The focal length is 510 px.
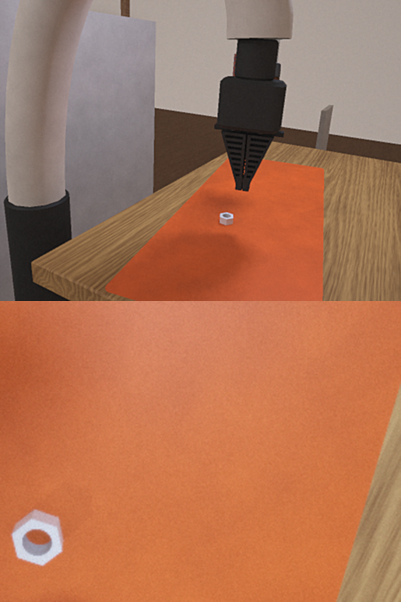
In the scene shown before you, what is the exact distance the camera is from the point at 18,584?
0.216m

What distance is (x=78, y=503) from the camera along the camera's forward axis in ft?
0.691

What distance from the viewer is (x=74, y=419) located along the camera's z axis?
7.88 inches

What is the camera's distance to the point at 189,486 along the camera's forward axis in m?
0.218

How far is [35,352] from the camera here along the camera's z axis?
190mm
